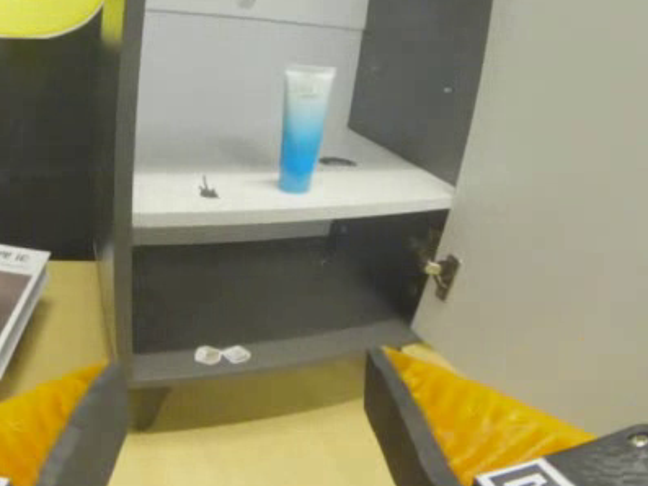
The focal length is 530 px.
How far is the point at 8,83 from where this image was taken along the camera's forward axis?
69.8cm

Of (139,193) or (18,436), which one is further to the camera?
(139,193)

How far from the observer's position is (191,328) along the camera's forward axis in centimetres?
59.7

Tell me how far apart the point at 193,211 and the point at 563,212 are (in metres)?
0.322

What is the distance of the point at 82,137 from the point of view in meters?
0.804

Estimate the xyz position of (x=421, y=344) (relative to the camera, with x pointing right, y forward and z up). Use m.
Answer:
(0.124, 0.643, -0.150)

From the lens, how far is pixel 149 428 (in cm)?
60.9

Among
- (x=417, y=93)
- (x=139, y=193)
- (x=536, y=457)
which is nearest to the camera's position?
(x=536, y=457)

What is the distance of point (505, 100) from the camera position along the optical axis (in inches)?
18.86

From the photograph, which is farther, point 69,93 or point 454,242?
point 69,93

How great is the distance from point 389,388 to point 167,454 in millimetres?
543

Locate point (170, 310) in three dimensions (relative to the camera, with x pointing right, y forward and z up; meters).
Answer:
(-0.182, 0.617, -0.100)

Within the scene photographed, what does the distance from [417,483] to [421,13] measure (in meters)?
0.627

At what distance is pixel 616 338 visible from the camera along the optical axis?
1.258 feet

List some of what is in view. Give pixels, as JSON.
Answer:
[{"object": "dark cabinet", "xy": [154, 8]}]

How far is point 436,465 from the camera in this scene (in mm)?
106

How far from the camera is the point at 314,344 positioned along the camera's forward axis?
0.615m

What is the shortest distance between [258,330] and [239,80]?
383 mm
